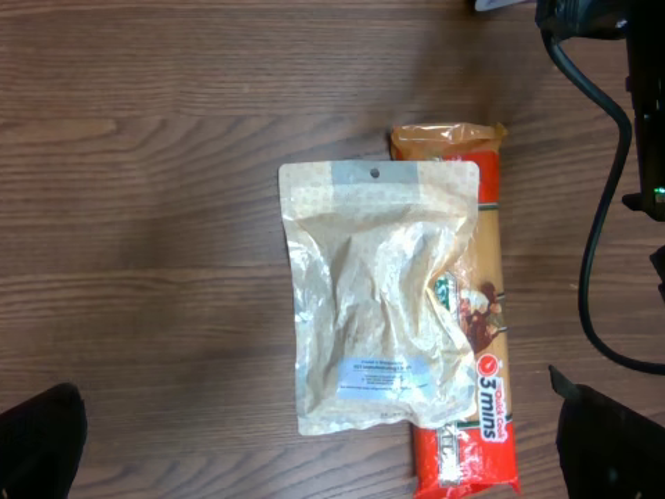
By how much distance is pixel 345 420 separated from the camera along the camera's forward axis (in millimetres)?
386

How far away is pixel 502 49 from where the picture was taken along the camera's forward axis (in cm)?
40.8

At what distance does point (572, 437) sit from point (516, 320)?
354 millimetres

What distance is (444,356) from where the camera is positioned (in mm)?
359

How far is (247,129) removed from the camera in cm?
37.5

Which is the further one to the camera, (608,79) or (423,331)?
(608,79)

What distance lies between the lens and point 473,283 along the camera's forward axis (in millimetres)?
373

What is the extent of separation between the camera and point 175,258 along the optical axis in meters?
0.37

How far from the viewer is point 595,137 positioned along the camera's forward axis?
0.42m

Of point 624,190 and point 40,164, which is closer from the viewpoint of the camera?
point 40,164

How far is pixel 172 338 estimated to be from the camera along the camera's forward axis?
0.37 m

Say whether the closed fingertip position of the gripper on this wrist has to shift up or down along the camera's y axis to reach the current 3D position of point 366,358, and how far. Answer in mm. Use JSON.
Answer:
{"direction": "down", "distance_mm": 52}

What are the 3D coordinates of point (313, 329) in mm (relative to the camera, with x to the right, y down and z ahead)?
(-16, 68, 385)

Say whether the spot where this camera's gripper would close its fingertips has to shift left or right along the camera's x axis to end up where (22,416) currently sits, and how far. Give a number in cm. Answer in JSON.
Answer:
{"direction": "left", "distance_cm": 4.9}

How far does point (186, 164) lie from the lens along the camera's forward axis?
36.8cm

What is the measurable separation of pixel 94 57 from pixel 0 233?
16.1 cm

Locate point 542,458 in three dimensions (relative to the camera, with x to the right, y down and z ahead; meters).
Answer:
(0.197, 0.196, 0.426)

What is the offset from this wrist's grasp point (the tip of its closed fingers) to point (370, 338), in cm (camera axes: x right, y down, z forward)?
(3.4, 3.7, 26.2)

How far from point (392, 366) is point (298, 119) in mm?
217

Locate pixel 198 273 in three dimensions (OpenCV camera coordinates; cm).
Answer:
(-11.2, 2.0, 37.2)

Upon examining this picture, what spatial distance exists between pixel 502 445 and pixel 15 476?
391mm

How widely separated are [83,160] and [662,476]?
0.40m

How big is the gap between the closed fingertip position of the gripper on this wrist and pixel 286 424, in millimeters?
317

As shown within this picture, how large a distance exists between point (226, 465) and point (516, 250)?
31.9 centimetres
